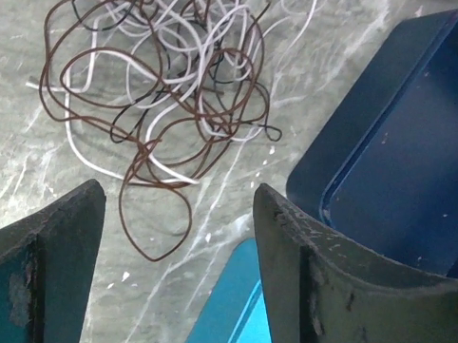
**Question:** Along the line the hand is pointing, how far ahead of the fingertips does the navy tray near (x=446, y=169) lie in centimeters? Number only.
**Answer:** 12.3

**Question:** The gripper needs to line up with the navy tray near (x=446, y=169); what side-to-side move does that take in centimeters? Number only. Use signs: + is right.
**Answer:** +22.2

